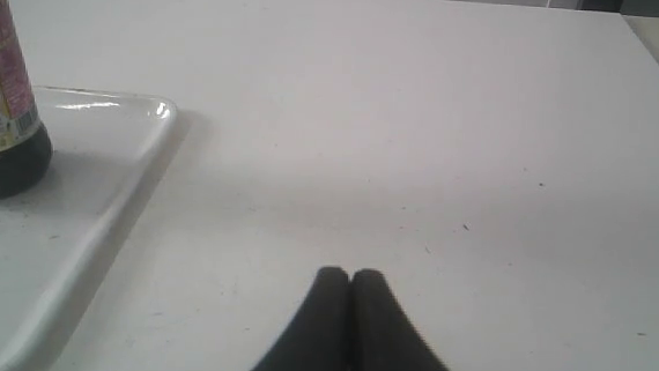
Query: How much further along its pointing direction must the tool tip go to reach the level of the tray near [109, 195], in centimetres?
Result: About 24 cm
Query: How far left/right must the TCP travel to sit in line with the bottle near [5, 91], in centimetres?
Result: Left by 19 cm
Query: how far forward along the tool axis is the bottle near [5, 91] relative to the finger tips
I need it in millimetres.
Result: About 218 mm
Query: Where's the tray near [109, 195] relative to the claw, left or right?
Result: Left
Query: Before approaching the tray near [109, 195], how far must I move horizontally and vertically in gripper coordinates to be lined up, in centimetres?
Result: Left by 15 cm and down by 8 cm
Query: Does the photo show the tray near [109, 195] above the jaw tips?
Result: Yes
